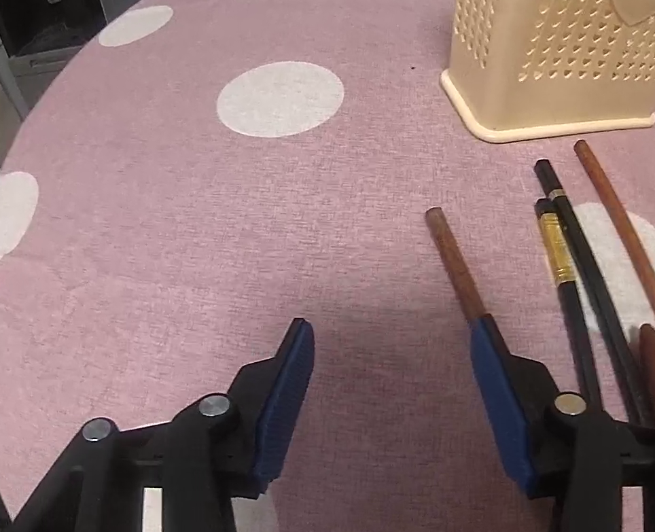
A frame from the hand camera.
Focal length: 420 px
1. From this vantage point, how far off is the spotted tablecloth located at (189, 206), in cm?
roughly 17.8 cm
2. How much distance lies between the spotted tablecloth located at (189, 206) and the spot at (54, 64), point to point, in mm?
roughly 787 mm
